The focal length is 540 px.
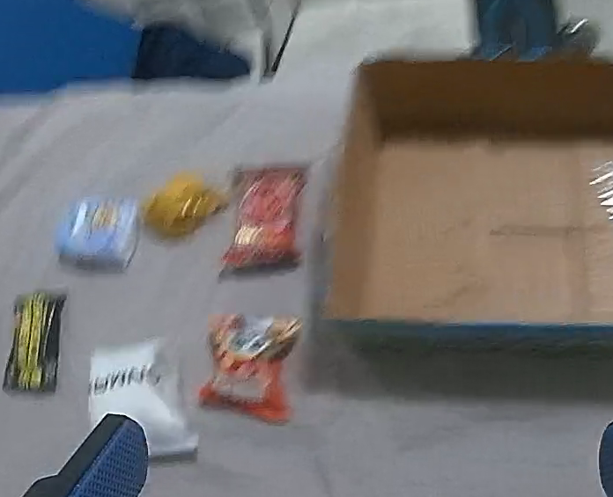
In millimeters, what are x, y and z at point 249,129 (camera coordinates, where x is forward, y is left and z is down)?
(660, 72, -146)

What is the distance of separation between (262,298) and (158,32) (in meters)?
0.85

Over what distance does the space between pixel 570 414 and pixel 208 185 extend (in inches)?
17.99

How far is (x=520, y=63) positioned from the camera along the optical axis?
477 millimetres

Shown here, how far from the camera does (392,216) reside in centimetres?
55.5

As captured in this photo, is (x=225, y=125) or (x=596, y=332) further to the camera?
(x=225, y=125)

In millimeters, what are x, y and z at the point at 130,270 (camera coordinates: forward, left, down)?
(616, 207, 25)

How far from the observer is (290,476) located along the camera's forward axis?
0.47 m

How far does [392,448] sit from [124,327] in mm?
321

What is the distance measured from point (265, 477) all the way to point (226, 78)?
89.5 cm

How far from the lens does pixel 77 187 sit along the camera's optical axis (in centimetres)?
69.8

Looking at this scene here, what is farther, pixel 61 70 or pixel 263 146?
pixel 61 70

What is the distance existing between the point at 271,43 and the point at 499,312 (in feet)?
3.12

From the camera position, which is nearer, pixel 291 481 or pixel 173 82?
pixel 291 481

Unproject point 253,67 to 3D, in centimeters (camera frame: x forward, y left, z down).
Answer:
(118.0, 12.6, -40.7)

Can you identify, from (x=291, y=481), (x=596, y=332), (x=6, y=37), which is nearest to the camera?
(x=596, y=332)

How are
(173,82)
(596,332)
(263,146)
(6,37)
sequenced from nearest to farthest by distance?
(596,332)
(263,146)
(6,37)
(173,82)

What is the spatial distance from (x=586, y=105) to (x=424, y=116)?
178mm

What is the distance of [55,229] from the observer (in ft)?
2.22

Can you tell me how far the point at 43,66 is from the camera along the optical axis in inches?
37.27

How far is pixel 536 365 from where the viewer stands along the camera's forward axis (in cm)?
45.5

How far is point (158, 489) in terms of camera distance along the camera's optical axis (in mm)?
494

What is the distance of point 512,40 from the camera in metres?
1.43
